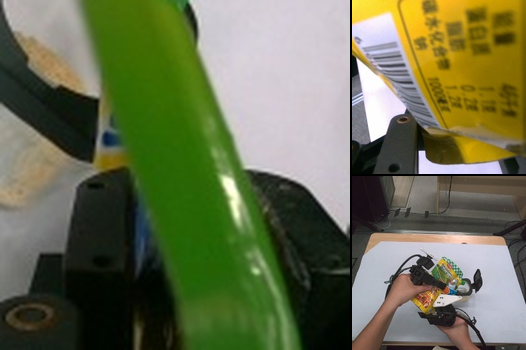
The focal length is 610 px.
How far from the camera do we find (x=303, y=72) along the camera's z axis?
0.38m

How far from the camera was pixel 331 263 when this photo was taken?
0.267 feet

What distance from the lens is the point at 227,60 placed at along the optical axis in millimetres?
344

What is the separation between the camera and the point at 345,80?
0.40m

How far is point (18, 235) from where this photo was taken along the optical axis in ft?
0.80

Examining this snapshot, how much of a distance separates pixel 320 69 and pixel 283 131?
61mm

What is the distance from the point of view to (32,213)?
0.25 meters

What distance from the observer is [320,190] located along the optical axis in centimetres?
35.9

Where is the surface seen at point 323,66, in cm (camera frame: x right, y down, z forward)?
(9.1, -6.7, 39.4)

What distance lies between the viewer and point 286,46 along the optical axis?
378 mm

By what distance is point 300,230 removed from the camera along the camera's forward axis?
0.09 meters

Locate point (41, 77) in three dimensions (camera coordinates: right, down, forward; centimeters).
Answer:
(-3.8, -2.8, 17.4)

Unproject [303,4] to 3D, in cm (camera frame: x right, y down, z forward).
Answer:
(8.0, -10.7, 40.0)
